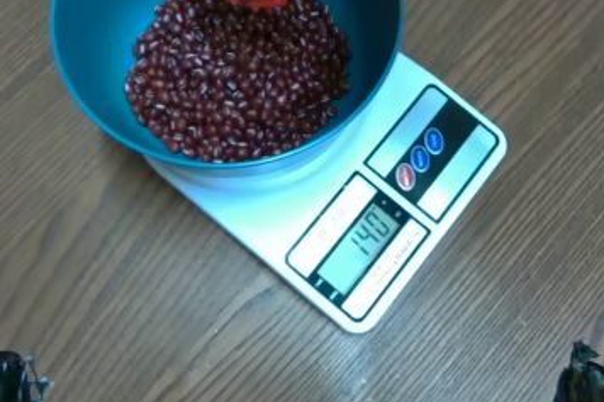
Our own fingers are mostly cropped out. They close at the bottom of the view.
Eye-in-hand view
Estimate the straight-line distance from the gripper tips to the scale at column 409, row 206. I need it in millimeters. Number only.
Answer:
232
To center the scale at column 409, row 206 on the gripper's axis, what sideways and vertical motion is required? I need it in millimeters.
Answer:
right 62; down 76
